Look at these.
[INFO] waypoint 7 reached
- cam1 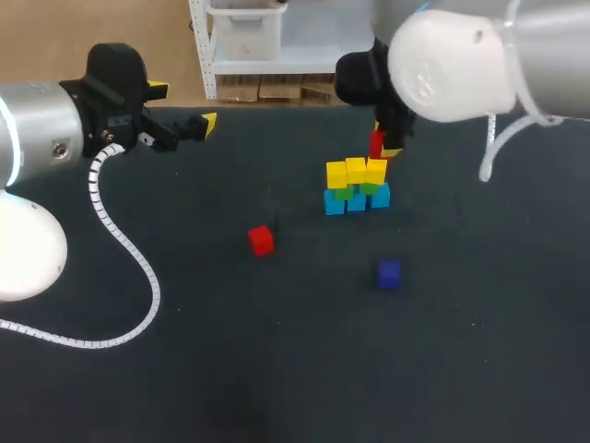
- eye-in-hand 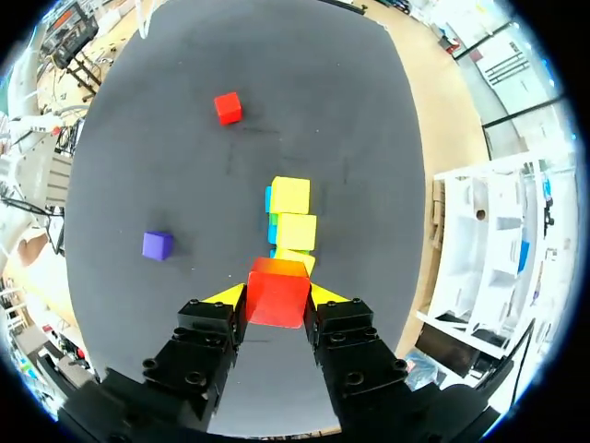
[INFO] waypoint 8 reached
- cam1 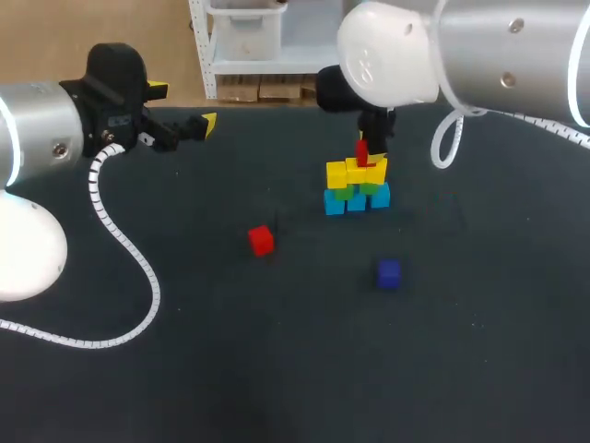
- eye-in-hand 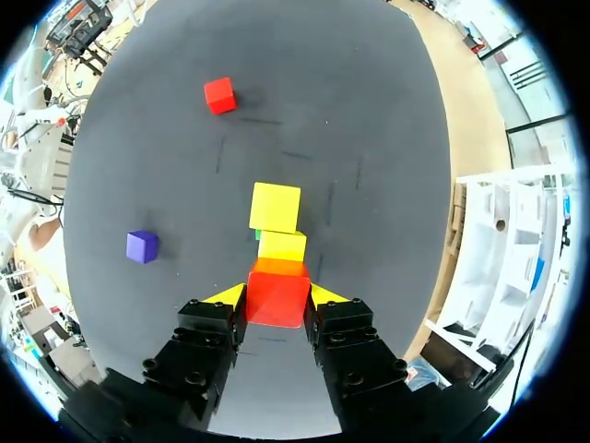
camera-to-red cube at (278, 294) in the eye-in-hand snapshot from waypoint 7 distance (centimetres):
8.8
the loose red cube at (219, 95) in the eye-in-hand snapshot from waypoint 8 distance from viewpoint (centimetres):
17.5
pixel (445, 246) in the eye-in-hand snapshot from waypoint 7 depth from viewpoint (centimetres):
101.7
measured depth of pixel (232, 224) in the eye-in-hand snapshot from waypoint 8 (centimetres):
20.8
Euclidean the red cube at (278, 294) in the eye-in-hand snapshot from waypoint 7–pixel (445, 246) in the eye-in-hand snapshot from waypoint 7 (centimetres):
150.2
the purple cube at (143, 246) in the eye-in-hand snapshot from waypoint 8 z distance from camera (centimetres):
17.4
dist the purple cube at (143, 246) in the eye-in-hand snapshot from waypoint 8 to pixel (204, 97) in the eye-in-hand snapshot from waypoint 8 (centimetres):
19.5
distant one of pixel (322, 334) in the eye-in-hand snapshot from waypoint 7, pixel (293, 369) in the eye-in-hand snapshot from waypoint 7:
pixel (293, 369) in the eye-in-hand snapshot from waypoint 7
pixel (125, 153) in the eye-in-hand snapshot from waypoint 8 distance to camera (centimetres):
19.9
